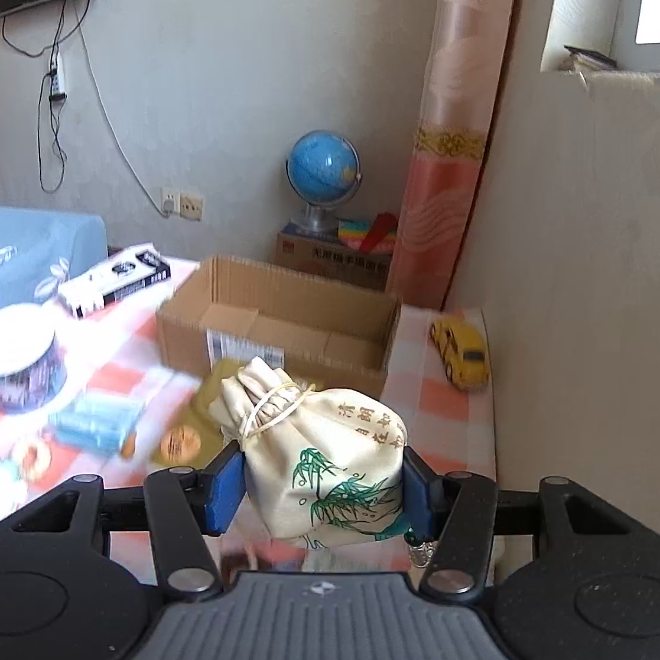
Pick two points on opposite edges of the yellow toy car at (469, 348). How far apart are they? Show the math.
Real span: about 5.3 cm
Edges: (442, 360), (484, 342)
Apparent span = sqrt((484 - 442)^2 + (360 - 342)^2) = 46 px
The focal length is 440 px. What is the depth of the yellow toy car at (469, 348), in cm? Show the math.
Depth = focal length * real span / apparent span = 440 * 5.3 / 46 = 50.7 cm
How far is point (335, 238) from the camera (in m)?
1.198
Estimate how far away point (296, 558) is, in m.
0.299
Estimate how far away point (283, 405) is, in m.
0.129
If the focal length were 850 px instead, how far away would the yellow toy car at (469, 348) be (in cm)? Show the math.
Depth = focal length * real span / apparent span = 850 * 5.3 / 46 = 97.9 cm
